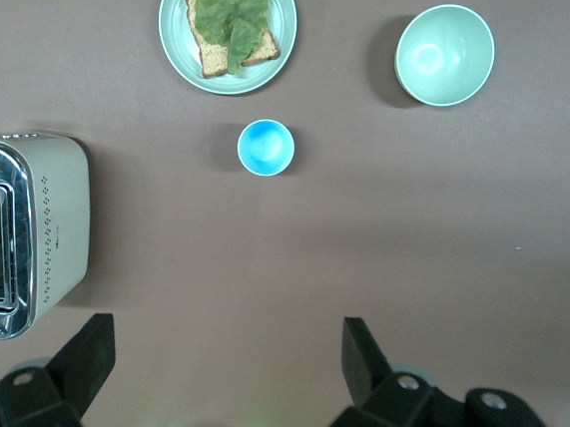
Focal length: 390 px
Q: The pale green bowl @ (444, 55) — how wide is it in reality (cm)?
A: about 13.4 cm
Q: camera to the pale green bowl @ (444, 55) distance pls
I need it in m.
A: about 0.568 m
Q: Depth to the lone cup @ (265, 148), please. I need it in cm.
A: about 59.9 cm
